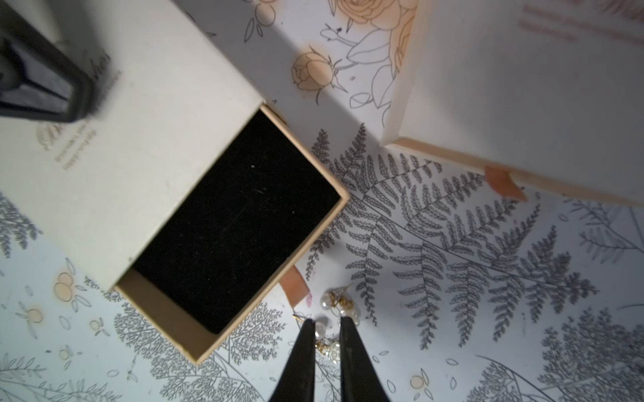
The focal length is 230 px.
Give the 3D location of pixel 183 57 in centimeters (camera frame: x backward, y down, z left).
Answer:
(-7.4, -4.4, 4.6)

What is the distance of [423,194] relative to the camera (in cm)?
11.1

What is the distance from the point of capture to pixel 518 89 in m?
0.07

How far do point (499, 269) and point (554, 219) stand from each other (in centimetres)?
3.4

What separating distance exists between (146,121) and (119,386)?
0.15 meters

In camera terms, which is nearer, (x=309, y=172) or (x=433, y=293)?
(x=309, y=172)

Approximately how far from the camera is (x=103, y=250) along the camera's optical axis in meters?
0.08

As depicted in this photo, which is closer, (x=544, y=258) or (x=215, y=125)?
(x=215, y=125)

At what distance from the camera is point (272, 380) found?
12.8 centimetres

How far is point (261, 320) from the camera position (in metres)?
0.12

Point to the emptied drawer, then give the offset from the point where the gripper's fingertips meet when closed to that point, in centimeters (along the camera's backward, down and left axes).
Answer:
[237, 223], offset (-0.1, -4.2, 3.8)

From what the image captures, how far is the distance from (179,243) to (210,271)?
1.7 centimetres

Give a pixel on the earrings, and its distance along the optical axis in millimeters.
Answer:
[339,302], 118 millimeters

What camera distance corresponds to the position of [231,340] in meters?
0.13

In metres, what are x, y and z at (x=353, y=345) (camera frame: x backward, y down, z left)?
(-0.078, 0.046, -0.010)

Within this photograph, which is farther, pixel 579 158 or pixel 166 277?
pixel 166 277

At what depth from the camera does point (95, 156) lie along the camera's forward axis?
8.0cm

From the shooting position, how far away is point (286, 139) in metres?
0.09

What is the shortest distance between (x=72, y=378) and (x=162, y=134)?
164mm
